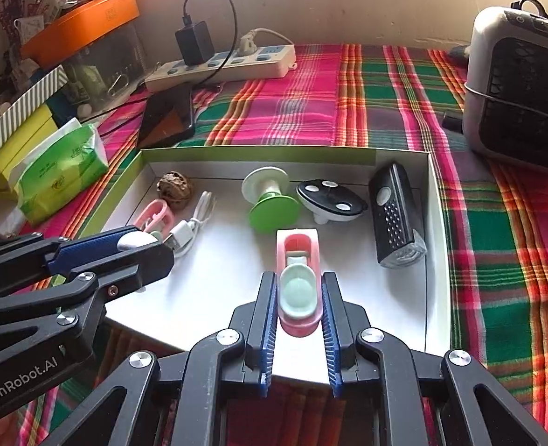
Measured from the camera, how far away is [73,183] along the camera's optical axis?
0.268m

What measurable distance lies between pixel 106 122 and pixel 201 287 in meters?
0.390

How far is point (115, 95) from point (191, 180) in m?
0.426

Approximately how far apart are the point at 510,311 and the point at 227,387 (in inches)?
6.40

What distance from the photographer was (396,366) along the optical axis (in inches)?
2.56

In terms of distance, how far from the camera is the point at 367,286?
158 mm

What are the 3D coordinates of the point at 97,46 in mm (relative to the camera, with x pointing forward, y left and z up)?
(394, 347, 327)

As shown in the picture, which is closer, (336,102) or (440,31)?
(336,102)

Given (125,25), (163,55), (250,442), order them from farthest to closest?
1. (163,55)
2. (125,25)
3. (250,442)

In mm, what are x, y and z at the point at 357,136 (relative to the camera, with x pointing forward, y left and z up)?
(245, -75, 79)

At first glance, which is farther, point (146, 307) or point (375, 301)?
point (146, 307)

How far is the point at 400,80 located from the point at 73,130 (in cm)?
41.1

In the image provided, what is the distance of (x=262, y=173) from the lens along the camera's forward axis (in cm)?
18.8

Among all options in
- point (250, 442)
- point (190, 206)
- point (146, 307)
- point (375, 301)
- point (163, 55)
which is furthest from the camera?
point (163, 55)

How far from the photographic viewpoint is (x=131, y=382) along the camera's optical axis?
0.060 m

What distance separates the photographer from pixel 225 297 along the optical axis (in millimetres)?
173

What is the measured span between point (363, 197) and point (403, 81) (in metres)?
0.214

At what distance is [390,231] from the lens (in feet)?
0.502

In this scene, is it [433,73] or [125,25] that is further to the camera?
[125,25]

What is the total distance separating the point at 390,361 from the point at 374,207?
0.124 m

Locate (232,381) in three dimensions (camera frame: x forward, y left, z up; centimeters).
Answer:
(6.8, 1.2, -4.2)

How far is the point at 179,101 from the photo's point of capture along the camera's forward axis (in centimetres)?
34.8

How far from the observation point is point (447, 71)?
1.010 ft
